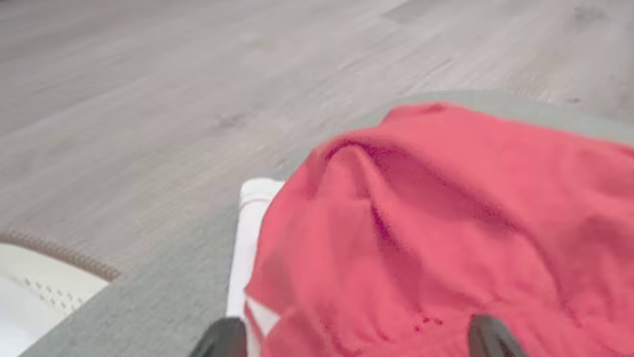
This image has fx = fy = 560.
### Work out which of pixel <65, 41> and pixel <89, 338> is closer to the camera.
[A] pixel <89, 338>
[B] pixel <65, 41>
A

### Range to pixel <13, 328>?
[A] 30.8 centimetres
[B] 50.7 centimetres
B

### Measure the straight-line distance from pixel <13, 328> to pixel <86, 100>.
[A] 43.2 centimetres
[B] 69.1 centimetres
B

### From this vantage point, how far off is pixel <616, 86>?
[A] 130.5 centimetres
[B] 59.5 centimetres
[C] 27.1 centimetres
A

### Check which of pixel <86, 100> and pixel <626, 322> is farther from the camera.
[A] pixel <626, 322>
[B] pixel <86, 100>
B

